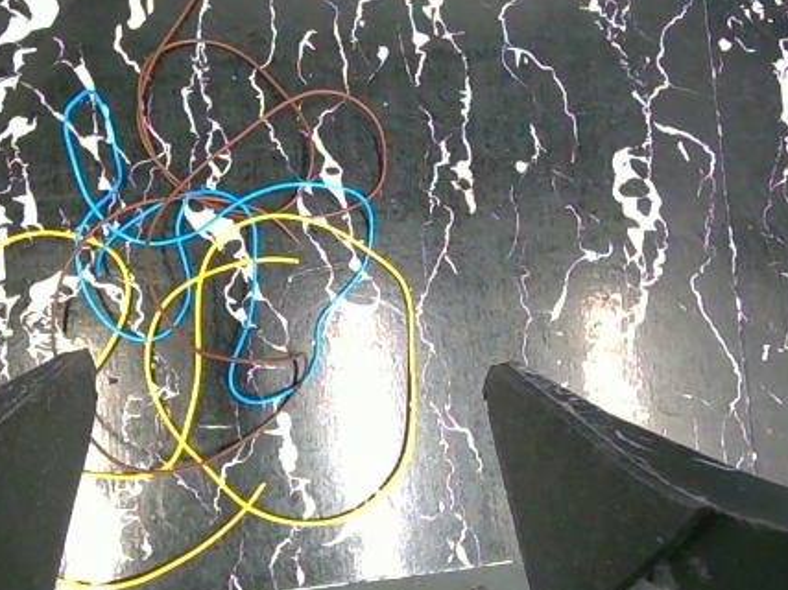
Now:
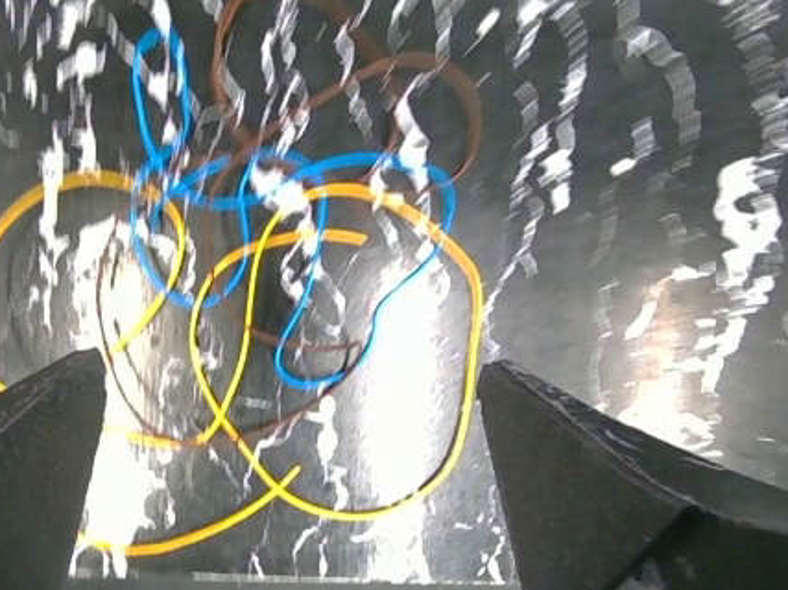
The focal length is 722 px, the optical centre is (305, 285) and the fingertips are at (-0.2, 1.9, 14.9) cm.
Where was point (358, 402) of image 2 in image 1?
[312, 413]
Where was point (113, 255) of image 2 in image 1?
[63, 300]
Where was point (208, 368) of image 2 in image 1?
[166, 399]
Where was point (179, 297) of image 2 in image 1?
[131, 336]
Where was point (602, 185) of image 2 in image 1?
[502, 187]
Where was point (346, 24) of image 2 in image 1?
[254, 72]
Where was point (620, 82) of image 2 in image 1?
[502, 95]
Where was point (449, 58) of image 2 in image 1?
[350, 91]
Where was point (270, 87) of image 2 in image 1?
[192, 134]
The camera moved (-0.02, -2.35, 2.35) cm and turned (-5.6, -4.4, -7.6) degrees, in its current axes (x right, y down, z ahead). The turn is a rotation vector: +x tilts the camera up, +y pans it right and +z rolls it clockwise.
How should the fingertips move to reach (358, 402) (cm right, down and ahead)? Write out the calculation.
In image 1: (312, 413)
Lens distortion: small
With the camera's turn undone = (312, 413) rotated by (5.6, 4.4, 7.6) degrees = (355, 345)
Disparity in y = 345 − 402 = -57 px
Pixels from centre = 345 − 285 = 60 px
Depth = (focal length × move down − pixels from centre × move ahead) ÷ disparity = (722 × (-2.35) − 60 × 2.35) ÷ (-57) = (-1696.7 − 141) ÷ (-57) = -1837.7 ÷ (-57) = 32.2 cm
Right of the camera = (x − centre x) × depth ÷ focal length = (358 − 305) × 32.2 ÷ 722 = 2.4 cm
Down from the camera = (y − centre y) × depth ÷ focal length = (402 − 285) × 32.2 ÷ 722 = 5.2 cm
Offset = (right, down, depth) − fingertips = (2.4, 5.2, 32.2) − (-0.2, 1.9, 14.9) = (2.6, 3.3, 17.3) cm
Between the fingers? no
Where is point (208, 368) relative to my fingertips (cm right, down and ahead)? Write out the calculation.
In image 1: (166, 399)
Lens distortion: small
With the camera's turn undone = (166, 399) rotated by (5.6, 4.4, 7.6) degrees = (215, 312)
Disparity in y = 312 − 368 = -56 px
Pixels from centre = 312 − 285 = 27 px
Depth = (focal length × move down − pixels from centre × move ahead) ÷ disparity = (722 × (-2.35) − 27 × 2.35) ÷ (-56) = (-1696.7 − 63.45) ÷ (-56) = -1760.15 ÷ (-56) = 31.4 cm
Right of the camera = (x − centre x) × depth ÷ focal length = (208 − 305) × 31.4 ÷ 722 = -4.2 cm
Down from the camera = (y − centre y) × depth ÷ focal length = (368 − 285) × 31.4 ÷ 722 = 3.6 cm
Offset = (right, down, depth) − fingertips = (-4.2, 3.6, 31.4) − (-0.2, 1.9, 14.9) = (-4.0, 1.7, 16.5) cm
Between the fingers? no
